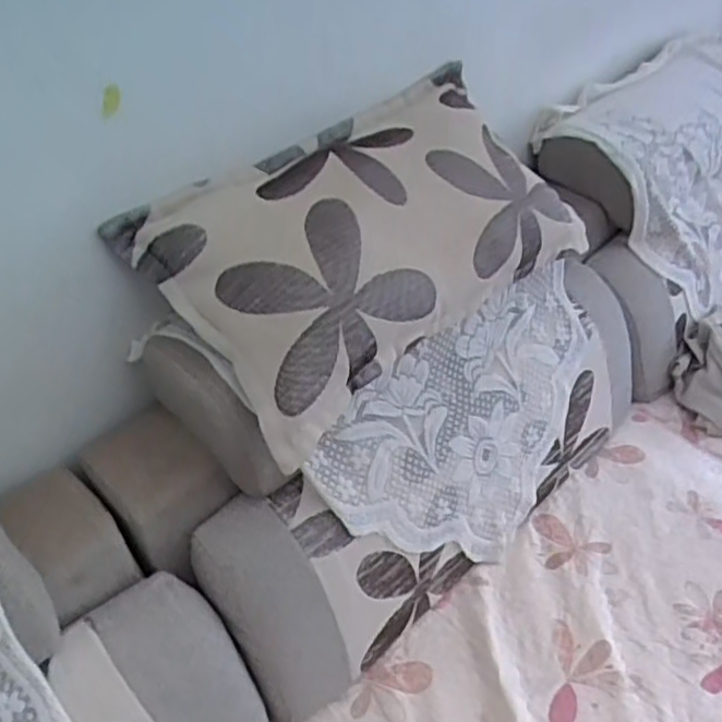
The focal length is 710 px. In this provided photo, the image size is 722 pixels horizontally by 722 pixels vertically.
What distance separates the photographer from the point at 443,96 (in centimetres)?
105.0

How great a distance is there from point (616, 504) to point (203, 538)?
73.4 cm

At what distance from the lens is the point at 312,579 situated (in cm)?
91.6

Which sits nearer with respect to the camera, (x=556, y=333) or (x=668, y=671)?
(x=668, y=671)

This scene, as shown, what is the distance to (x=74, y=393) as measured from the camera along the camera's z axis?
88.2 cm

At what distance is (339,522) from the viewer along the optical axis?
922 mm

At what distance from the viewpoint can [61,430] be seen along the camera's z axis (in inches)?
35.25

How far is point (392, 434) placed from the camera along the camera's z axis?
98.4 centimetres

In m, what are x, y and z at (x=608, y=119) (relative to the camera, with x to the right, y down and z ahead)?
(0.491, -0.480, 1.408)

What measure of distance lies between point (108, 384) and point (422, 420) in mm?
432

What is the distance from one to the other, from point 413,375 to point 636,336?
562mm

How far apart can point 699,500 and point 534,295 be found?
0.461 metres

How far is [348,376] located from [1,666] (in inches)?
18.45

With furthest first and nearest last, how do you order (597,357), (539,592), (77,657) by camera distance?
(597,357), (539,592), (77,657)

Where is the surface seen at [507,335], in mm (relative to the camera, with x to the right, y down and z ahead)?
(235, -41, 1136)

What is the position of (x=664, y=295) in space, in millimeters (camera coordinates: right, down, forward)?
(586, -127, 1366)

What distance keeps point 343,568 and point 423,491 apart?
0.160 metres

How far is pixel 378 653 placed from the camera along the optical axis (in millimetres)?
1028

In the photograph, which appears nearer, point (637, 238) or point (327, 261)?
point (327, 261)

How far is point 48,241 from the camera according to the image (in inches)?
32.39

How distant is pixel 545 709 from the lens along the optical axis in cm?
98.0

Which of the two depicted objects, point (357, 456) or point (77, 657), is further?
point (357, 456)

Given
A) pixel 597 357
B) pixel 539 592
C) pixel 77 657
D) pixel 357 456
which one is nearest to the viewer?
pixel 77 657
